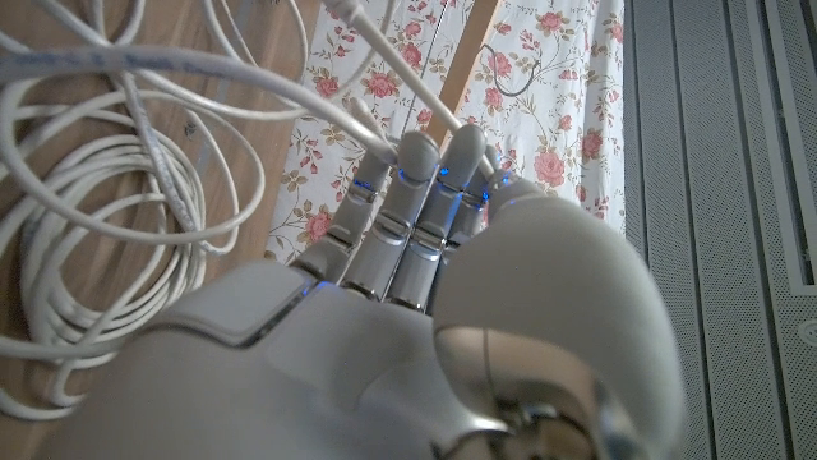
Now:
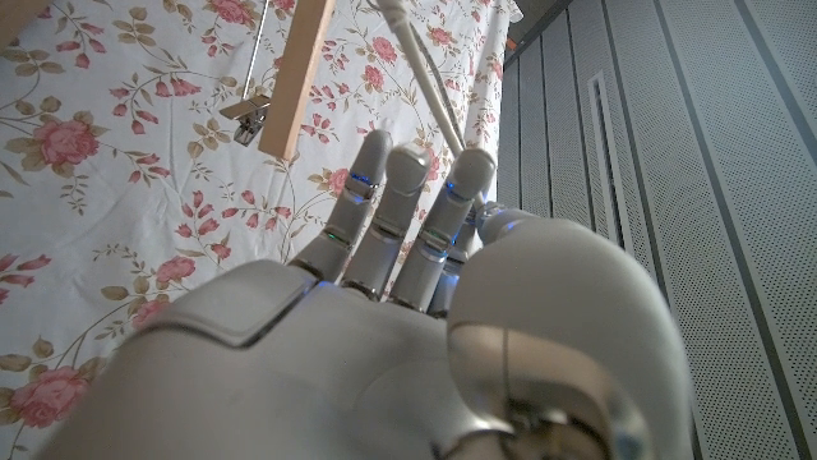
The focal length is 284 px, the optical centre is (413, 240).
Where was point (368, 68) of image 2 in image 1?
[488, 91]
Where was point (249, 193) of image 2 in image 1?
hidden
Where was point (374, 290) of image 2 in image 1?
on the gripper
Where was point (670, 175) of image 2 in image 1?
out of view
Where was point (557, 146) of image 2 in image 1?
[692, 75]
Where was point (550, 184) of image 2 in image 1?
[683, 126]
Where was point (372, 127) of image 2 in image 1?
[498, 148]
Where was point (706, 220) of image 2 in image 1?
out of view
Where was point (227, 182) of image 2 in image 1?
hidden
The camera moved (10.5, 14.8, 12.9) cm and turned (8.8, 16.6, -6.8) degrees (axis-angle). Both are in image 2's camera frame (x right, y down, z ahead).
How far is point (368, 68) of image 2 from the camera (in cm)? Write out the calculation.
Match in image 1: (488, 91)
Lens distortion: small, but non-square pixels can throw off triangulation
Depth by eye ≈ 65.4 cm
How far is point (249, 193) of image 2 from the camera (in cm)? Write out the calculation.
Match in image 1: hidden, so can't triangulate
Depth by eye ≈ 47.0 cm
